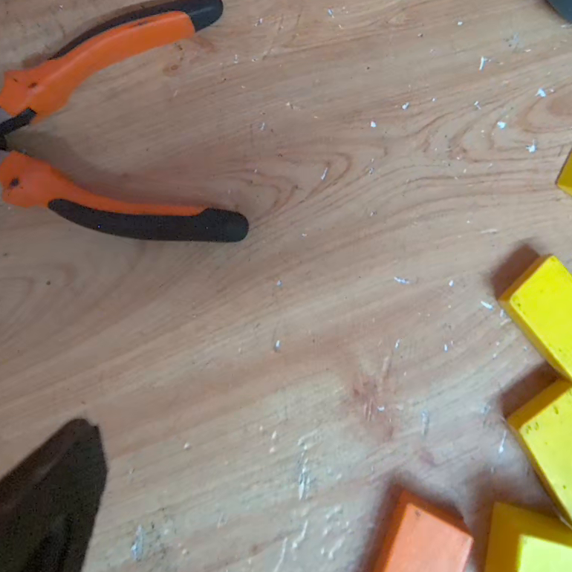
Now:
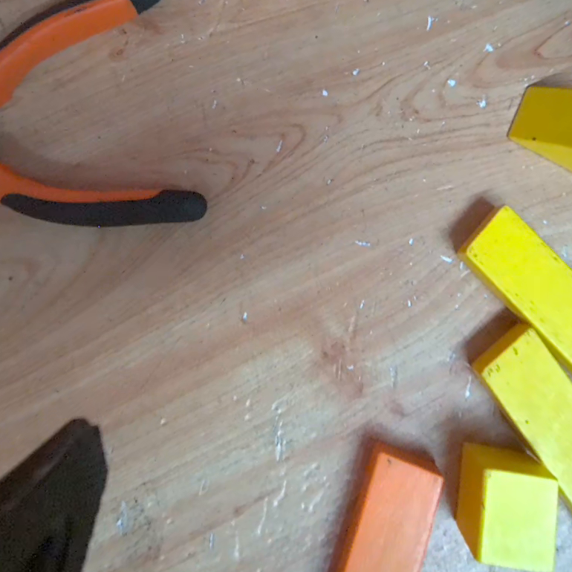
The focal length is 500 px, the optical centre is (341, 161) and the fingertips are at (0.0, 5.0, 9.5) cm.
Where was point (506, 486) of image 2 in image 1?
[541, 555]
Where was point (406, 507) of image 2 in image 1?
[433, 565]
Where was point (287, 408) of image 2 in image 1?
[313, 444]
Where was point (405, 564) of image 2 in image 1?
out of view
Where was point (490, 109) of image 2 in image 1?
[539, 155]
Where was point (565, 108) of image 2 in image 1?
out of view
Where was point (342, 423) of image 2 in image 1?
[369, 467]
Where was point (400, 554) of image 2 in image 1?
out of view
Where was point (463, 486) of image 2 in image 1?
[493, 549]
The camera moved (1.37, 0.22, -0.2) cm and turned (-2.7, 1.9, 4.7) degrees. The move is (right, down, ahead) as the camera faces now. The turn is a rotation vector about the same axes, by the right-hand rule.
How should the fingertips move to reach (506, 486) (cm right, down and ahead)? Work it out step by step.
Same point in image 1: (541, 555)
Lens distortion: small
With the camera's turn undone = (541, 555) rotated by (2.7, -1.9, -4.7) degrees = (545, 497)
Parallax in x = 545 - 506 = 39 px
Pixels from centre = 545 - 341 = 204 px
Depth = (focal length * move right - pixels from centre * move ahead) / parallax = (500 * 1.37 - 204 * (-0.2)) / 39 = (685 - (-40.8)) / 39 = 725.8 / 39 = 18.6 cm
Right of the camera ≈ 6.1 cm
Down from the camera ≈ 11.3 cm
From the fingertips = (right, down, depth) - fingertips = (6.1, 11.3, 18.6) - (0.0, 5.0, 9.5) = (6.1, 6.3, 9.1) cm
Would closing now pinch that exact spot? no
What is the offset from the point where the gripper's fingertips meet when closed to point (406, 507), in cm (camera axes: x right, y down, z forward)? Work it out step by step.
Same point in image 1: (433, 565)
Lens distortion: small
With the camera's turn undone = (433, 565) rotated by (2.7, -1.9, -4.7) degrees = (443, 517)
Parallax in x = 443 - 406 = 37 px
Pixels from centre = 443 - 341 = 102 px
Depth = (focal length * move right - pixels from centre * move ahead) / parallax = (500 * 1.37 - 102 * (-0.2)) / 37 = (685 - (-20.4)) / 37 = 705.4 / 37 = 19.1 cm
Right of the camera ≈ 2.5 cm
Down from the camera ≈ 12.4 cm
From the fingertips = (right, down, depth) - fingertips = (2.5, 12.4, 19.1) - (0.0, 5.0, 9.5) = (2.5, 7.4, 9.6) cm
Would closing now pinch that exact spot? no
